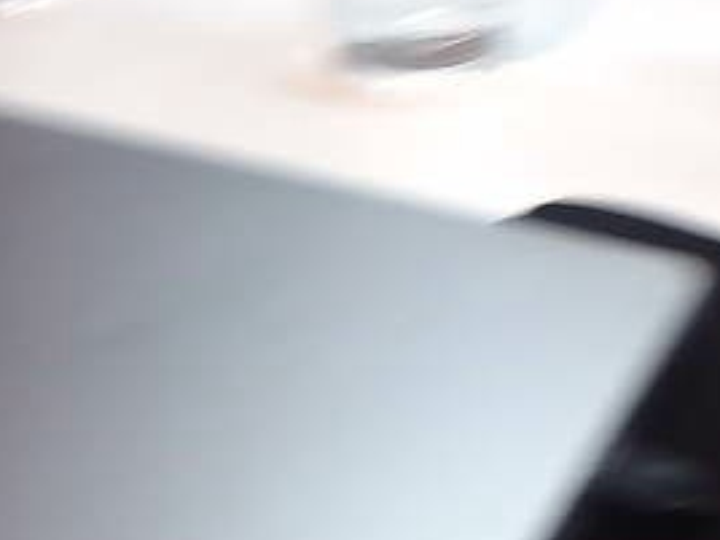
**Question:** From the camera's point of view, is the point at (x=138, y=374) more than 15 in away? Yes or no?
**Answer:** No.

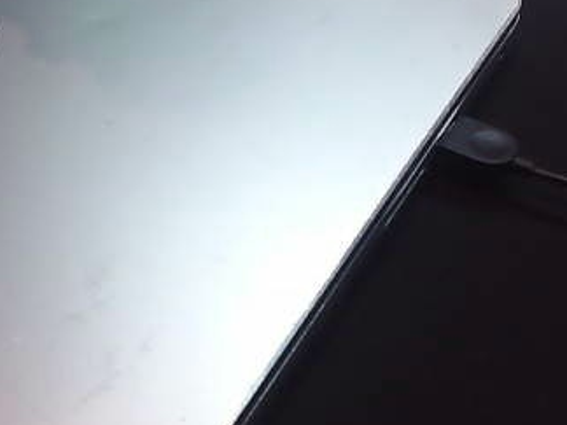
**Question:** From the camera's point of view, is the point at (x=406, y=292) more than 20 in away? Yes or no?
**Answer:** No.

